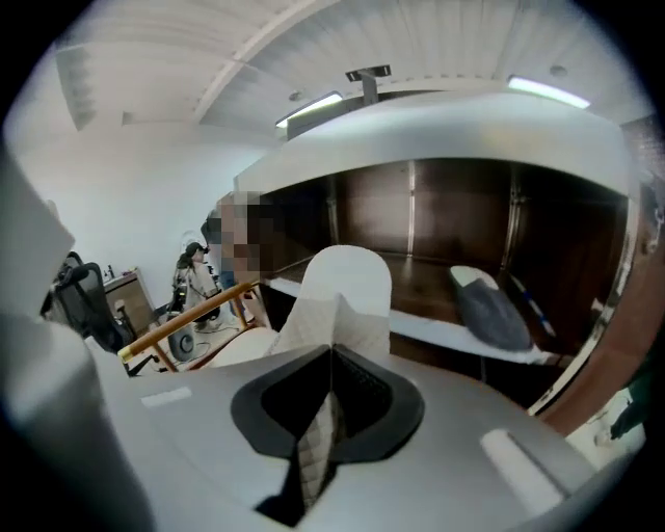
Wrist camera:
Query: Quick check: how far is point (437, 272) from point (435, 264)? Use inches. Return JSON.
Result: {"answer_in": 2.8}
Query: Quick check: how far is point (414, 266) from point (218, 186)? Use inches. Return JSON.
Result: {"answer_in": 111.3}
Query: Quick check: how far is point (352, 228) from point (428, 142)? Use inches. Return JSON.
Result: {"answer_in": 22.1}
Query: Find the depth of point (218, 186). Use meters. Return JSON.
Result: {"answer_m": 1.967}
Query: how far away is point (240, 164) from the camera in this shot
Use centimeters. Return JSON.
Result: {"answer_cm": 217.2}
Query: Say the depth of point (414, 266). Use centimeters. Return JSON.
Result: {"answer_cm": 45.0}
